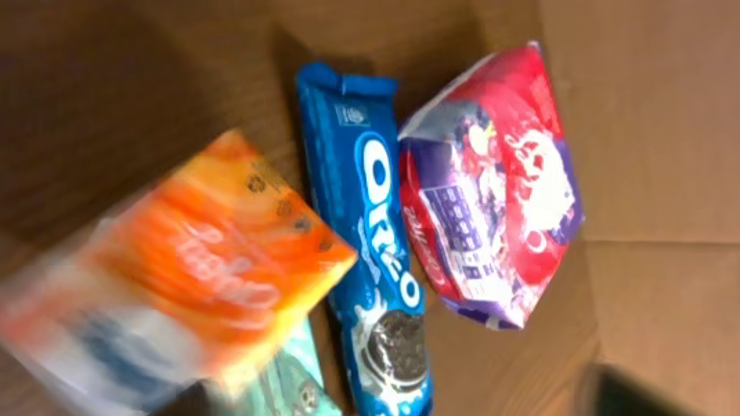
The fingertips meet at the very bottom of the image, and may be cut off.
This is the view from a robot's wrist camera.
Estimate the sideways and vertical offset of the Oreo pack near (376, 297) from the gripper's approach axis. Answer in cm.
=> 0.8 to the left / 3.4 down
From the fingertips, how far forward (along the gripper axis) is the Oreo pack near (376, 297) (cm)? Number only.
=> 10.3
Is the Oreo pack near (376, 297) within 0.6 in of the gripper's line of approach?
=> no
